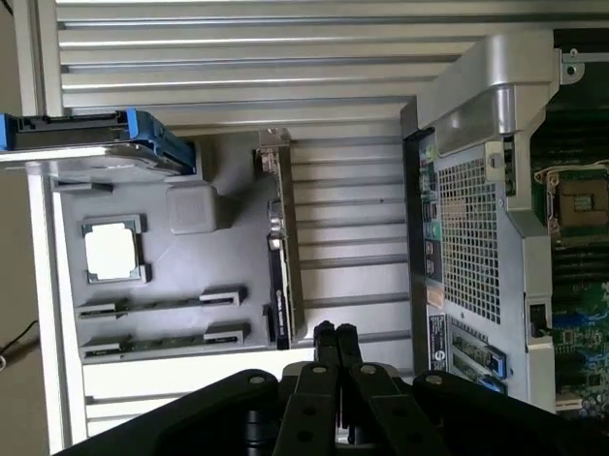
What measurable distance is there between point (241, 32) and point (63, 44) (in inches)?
6.60

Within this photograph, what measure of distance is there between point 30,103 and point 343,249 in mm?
327

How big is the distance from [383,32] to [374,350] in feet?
1.04

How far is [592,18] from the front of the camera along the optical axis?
15.16 inches

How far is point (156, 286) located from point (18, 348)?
361 mm

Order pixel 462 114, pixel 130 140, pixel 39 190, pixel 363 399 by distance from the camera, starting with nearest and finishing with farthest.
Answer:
1. pixel 363 399
2. pixel 130 140
3. pixel 462 114
4. pixel 39 190

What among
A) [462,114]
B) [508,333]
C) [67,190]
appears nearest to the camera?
[508,333]

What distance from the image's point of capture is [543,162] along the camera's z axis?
1.224ft

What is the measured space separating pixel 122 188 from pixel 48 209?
0.08m

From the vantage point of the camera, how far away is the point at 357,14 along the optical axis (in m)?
0.37

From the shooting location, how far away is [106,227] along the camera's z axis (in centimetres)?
34.4

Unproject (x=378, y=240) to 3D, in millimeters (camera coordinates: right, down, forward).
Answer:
(74, 13, 380)

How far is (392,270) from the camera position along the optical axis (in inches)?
15.00

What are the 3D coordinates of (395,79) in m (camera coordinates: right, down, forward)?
(0.090, -0.147, 0.377)

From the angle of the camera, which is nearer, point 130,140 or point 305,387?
point 305,387

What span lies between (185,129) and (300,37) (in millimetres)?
143

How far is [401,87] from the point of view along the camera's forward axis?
37.8 centimetres

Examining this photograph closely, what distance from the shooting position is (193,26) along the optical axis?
36.7 centimetres

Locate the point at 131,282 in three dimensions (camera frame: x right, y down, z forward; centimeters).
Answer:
(-15.9, 5.0, 34.9)

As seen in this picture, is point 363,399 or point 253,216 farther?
point 253,216

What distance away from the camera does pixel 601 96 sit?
12.73 inches

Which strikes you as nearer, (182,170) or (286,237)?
(286,237)

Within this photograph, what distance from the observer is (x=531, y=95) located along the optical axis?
219 millimetres
